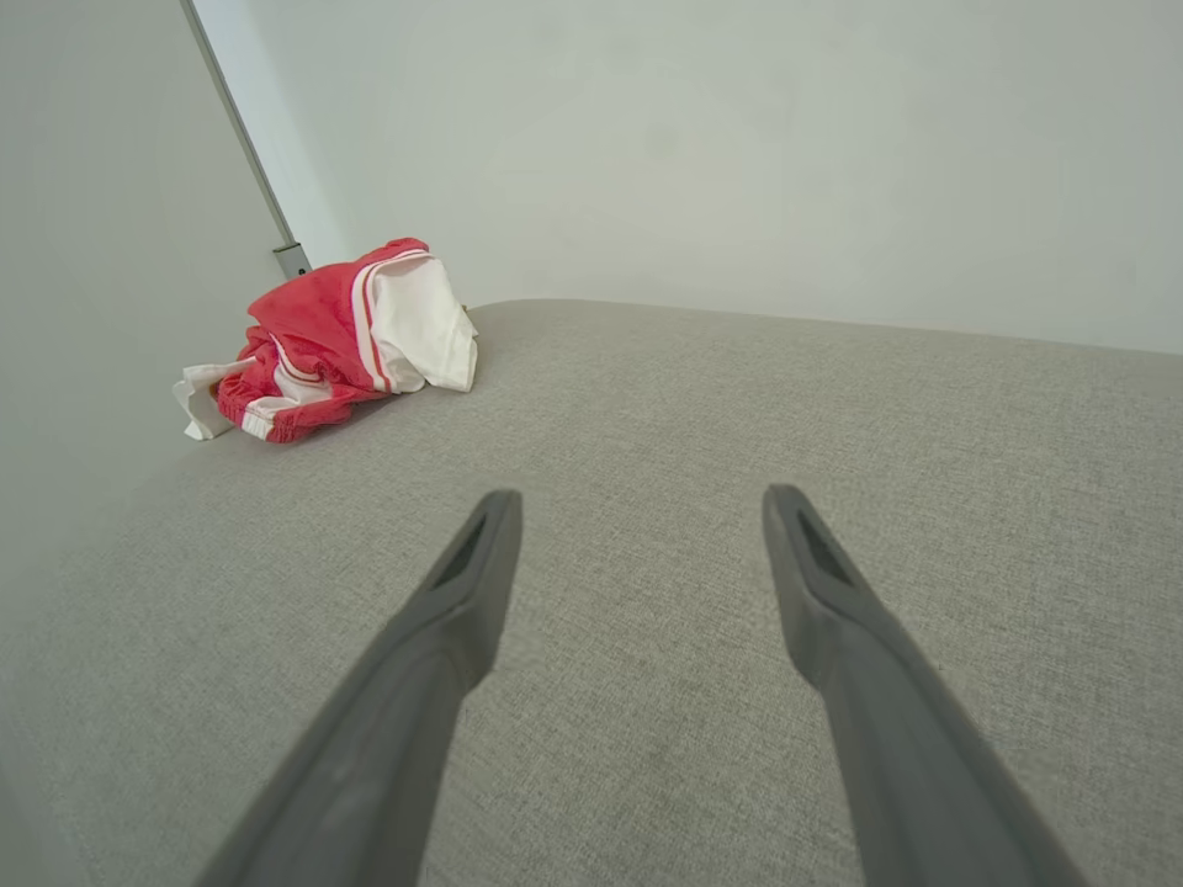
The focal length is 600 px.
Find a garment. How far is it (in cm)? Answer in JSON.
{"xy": [364, 334], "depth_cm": 40.7}
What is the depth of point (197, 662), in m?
0.258
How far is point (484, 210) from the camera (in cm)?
80.6
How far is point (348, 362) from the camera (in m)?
0.393
